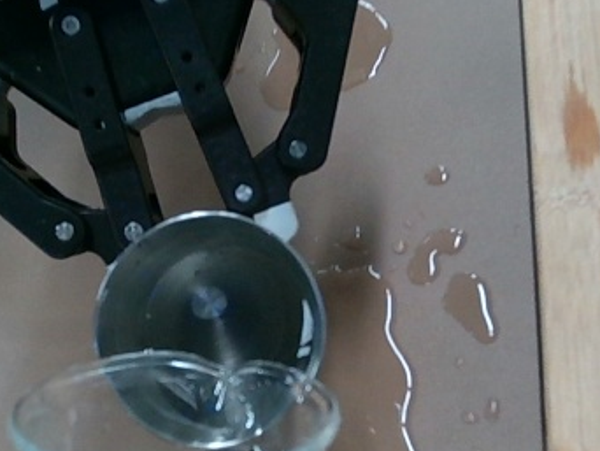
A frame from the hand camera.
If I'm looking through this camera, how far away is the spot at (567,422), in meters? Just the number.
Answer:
0.21
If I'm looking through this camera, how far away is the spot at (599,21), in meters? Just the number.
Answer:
0.26
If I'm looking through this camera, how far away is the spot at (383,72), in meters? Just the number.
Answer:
0.31
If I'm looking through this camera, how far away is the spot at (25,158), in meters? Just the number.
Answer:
0.37
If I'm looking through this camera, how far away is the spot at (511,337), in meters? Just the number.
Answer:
0.24
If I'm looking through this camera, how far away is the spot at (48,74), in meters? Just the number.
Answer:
0.18
